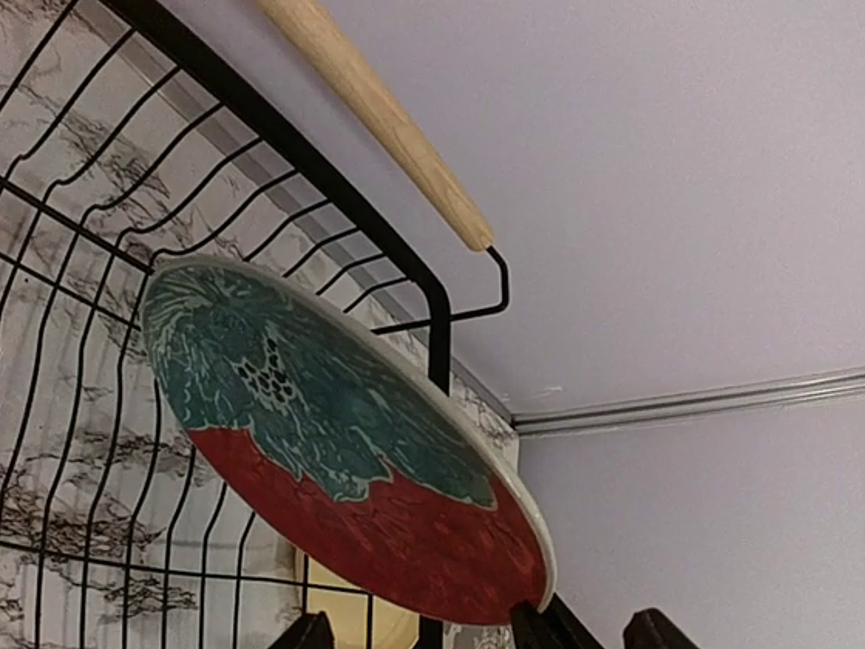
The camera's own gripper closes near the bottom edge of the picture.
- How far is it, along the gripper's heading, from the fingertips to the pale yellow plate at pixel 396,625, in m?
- 0.253 m or so.
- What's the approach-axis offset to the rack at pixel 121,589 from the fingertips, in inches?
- That'd be 3.9 in.
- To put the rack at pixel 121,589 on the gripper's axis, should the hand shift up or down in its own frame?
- In the tool frame, pointing straight at the rack at pixel 121,589 requires the gripper to move down.
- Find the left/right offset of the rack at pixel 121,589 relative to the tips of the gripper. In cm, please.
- From here, 20.8 cm to the left.
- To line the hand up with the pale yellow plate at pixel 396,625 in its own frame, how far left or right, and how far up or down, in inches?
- Move 3.1 in to the left and 12.7 in down.
